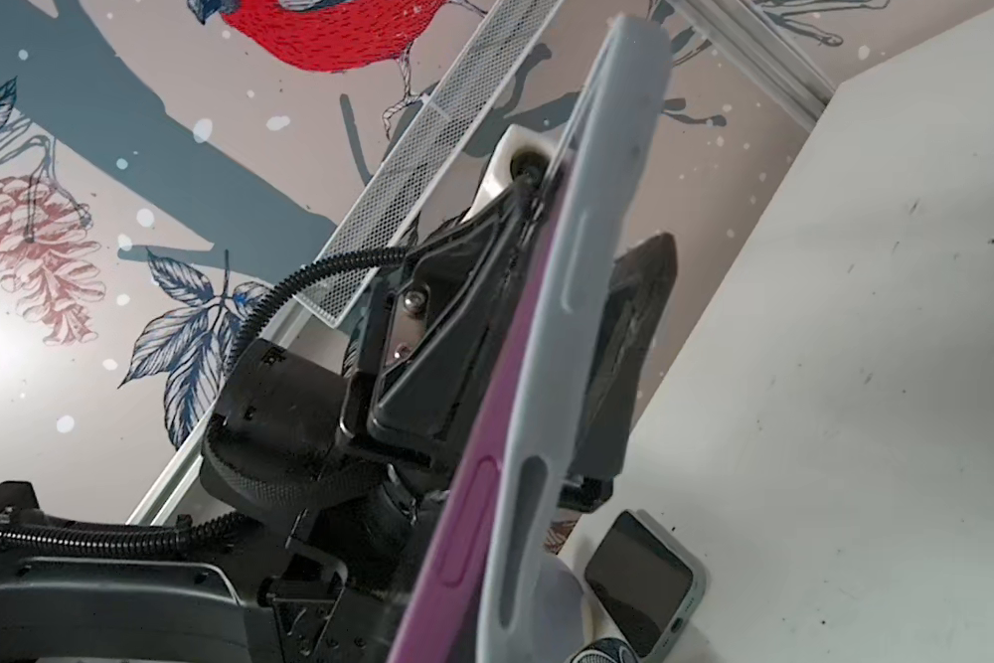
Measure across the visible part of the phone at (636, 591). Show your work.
Real size ≈ 8.0 cm
Edge pixels: (610, 617), (682, 547)
Size in the image = √((682 - 610)² + (617 - 547)²) = 100 px
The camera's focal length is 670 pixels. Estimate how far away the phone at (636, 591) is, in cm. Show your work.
Distance = focal length × real size / size in the image = 670 × 8.0 / 100 = 53.6 cm
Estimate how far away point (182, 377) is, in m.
0.701
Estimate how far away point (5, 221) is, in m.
0.664
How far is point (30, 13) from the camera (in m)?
0.667
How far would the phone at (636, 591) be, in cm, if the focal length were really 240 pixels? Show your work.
Distance = focal length × real size / size in the image = 240 × 8.0 / 100 = 19.2 cm
